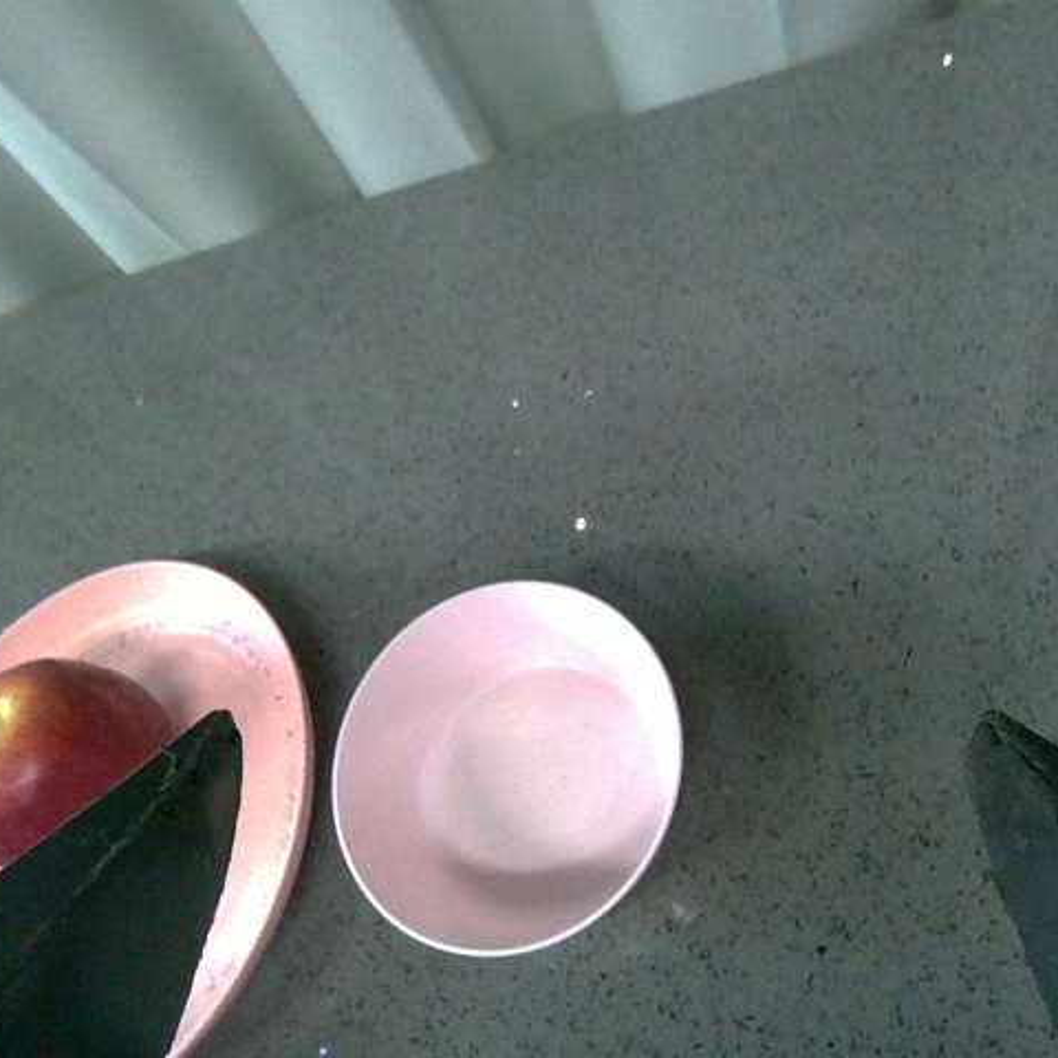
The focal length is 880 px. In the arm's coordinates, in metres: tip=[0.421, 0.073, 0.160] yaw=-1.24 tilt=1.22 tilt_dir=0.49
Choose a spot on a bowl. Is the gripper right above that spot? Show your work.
Bowl: at (512, 763)
Where the gripper would land: (820, 1026)
Gap right in the image ≈ -0.092 m
Gap up in the image ≈ 0.089 m
Image right, in the arm's axes = (cos(yaw), sin(yaw)) = (cos(-1.24), sin(-1.24)) = (0.325, -0.946)
Image up, in the arm's axes = (-sin(yaw), cos(yaw)) = (0.946, 0.325)
Move = gap right · image right + gap up · image up = -0.092 · (0.325, -0.946) + 0.089 · (0.946, 0.325) = (0.054, 0.116) m
Goal = tip + move = (0.421, 0.073) + (0.054, 0.116) = (0.475, 0.189) m
Length of the move = √(0.054² + 0.116²) = 0.128 m
Lined up (within 0.02 m)? 0.128 ≥ 0.02, so no
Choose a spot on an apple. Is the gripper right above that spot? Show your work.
Apple: at (36, 752)
Where the gripper would land: (820, 1026)
Gap right in the image ≈ -0.254 m
Gap up in the image ≈ 0.088 m
Image right, in the arm's axes = (cos(yaw), sin(yaw)) = (cos(-1.24), sin(-1.24)) = (0.325, -0.946)
Image up, in the arm's axes = (-sin(yaw), cos(yaw)) = (0.946, 0.325)
Move = gap right · image right + gap up · image up = -0.254 · (0.325, -0.946) + 0.088 · (0.946, 0.325) = (0.001, 0.269) m
Goal = tip + move = (0.421, 0.073) + (0.001, 0.269) = (0.422, 0.342) m
Length of the move = √(0.001² + 0.269²) = 0.269 m
Lined up (within 0.02 m)? 0.269 ≥ 0.02, so no
